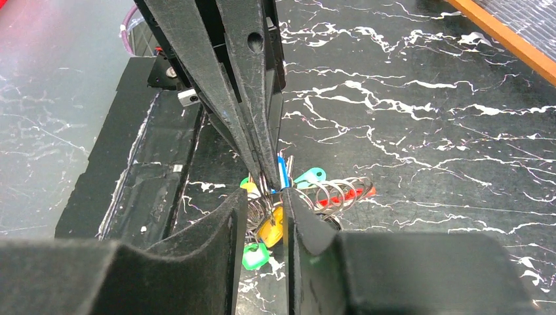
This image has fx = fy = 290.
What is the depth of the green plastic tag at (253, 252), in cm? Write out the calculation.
True size ≈ 2.2 cm
Edges: (251, 244), (258, 267)
Apparent size = √((258 - 251)² + (267 - 244)²) = 24 px
Depth = focal length × true size / apparent size = 290 × 2.2 / 24 = 26.6 cm
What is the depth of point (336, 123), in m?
0.341
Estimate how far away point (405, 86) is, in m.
0.362
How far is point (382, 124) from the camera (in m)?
0.337
